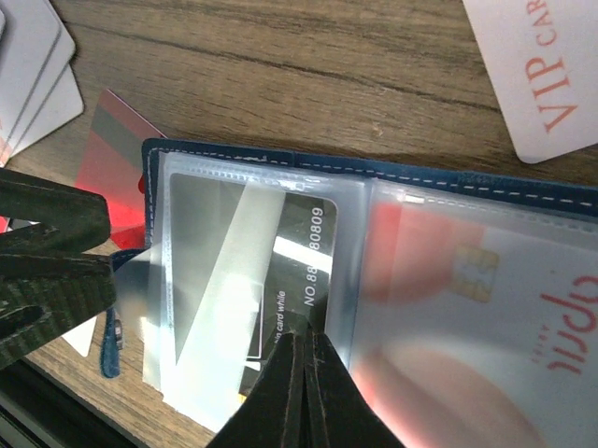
<question>What distance is there between the dark grey credit card at <301, 246> and the white VIP card at <542, 76>?
A. 146 millimeters
B. 66 millimeters
C. 98 millimeters
D. 218 millimeters</question>
<answer>B.</answer>
<question>Estimate how far from the lens the point at <298, 122> is.
A. 159 millimeters
B. 104 millimeters</question>
<answer>B.</answer>
<question>The white VIP card at <542, 76> nearer to the lens than the red card at <110, 183>?
A. Yes
B. No</question>
<answer>A.</answer>
<question>Give the depth of the dark grey credit card at <301, 246> relative to the camera.
A. 95 millimeters
B. 204 millimeters</question>
<answer>A.</answer>
<question>How far into the scene is the point at <583, 156>, counting from the camera?
A. 52 millimeters
B. 77 millimeters</question>
<answer>B.</answer>
<question>Tell me which of the point at <478, 176> and the point at <220, 47> is more distant from the lens.
A. the point at <220, 47>
B. the point at <478, 176></question>
<answer>A.</answer>
<question>Please tell me the depth of the point at <40, 316> as seen from the camera.
A. 154 millimeters
B. 85 millimeters</question>
<answer>B.</answer>
